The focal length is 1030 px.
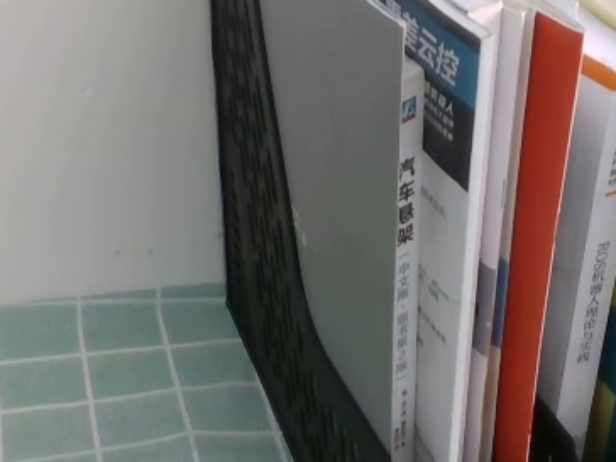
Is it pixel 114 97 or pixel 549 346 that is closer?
pixel 549 346

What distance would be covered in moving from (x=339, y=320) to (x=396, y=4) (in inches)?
6.32

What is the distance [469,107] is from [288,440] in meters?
0.303

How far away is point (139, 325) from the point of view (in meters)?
0.651

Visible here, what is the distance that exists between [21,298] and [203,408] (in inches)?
5.77

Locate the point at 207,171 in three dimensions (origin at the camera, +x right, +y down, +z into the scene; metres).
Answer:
(-0.062, -0.036, 0.640)

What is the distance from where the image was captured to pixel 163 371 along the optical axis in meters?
0.618

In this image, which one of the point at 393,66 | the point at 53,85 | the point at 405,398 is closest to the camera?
the point at 393,66

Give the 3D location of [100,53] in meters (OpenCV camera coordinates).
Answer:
(-0.114, -0.097, 0.579)

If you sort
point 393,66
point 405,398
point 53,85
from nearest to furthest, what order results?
point 393,66 < point 405,398 < point 53,85

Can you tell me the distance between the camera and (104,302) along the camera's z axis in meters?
0.665

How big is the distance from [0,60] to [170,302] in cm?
18.9

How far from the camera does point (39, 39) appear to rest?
567 mm

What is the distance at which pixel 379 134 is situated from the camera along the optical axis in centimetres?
35.9

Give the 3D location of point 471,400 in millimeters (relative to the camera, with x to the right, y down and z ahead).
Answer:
(66, 69, 413)

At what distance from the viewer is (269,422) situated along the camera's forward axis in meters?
0.589

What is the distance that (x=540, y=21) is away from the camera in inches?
12.79

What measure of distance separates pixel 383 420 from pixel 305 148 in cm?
12.1

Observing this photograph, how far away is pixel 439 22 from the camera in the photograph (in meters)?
0.324

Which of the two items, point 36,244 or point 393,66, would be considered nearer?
point 393,66

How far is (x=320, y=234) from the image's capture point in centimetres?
45.1

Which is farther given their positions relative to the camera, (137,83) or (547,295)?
(137,83)

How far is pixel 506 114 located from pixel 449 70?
1.04 inches
